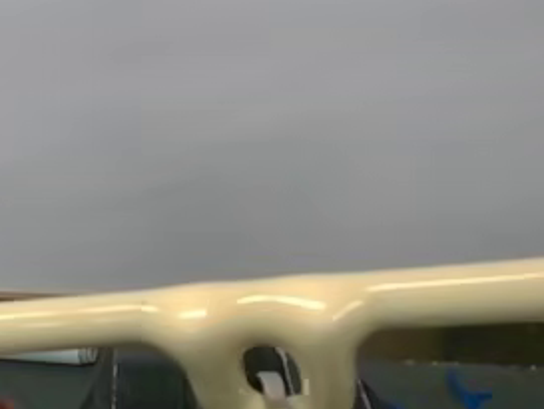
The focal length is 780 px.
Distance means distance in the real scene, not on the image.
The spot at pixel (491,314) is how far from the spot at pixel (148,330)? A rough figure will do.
Around 3cm.
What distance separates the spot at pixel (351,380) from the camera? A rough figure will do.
Around 7cm.
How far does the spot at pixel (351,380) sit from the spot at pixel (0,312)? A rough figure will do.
Around 3cm.
